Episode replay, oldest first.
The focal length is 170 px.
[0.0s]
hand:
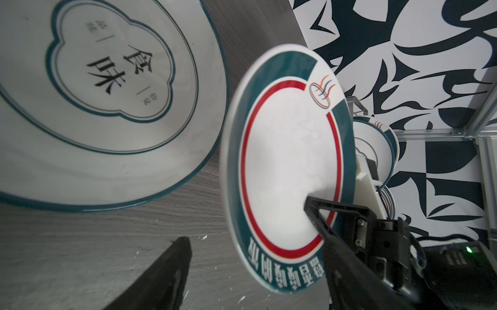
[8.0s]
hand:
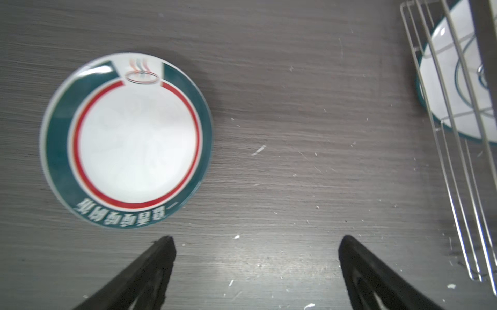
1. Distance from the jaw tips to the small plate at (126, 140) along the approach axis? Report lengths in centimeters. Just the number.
15.0
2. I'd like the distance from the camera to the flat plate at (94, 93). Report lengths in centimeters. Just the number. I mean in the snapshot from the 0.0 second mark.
12.3
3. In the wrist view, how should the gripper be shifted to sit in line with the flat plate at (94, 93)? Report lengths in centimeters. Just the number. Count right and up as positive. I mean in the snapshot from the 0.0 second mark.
[-11.3, 6.5]
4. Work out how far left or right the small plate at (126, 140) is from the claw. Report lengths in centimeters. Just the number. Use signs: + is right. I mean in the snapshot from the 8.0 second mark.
-16.7
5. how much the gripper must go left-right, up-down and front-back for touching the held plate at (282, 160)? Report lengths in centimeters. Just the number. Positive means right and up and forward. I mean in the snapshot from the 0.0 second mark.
[2.8, 0.2, 8.4]
